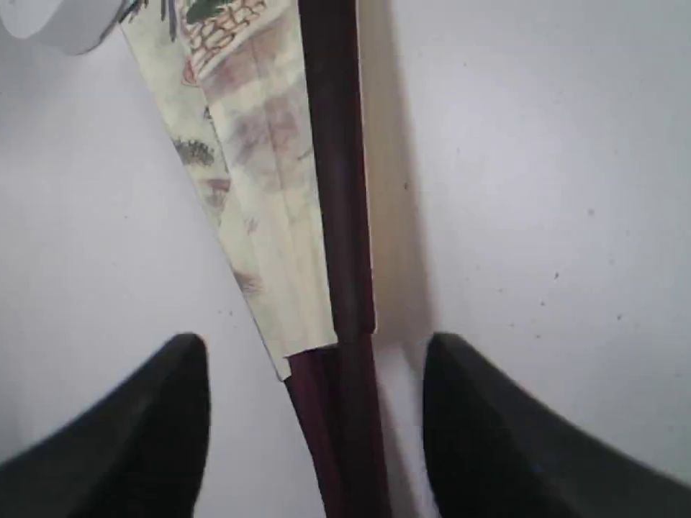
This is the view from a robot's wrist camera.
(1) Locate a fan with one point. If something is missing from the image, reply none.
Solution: [271, 180]
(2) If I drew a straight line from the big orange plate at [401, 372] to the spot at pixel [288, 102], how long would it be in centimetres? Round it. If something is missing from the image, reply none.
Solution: none
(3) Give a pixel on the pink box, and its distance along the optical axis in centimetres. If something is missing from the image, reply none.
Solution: none
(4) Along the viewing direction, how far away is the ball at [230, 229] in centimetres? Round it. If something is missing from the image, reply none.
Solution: none
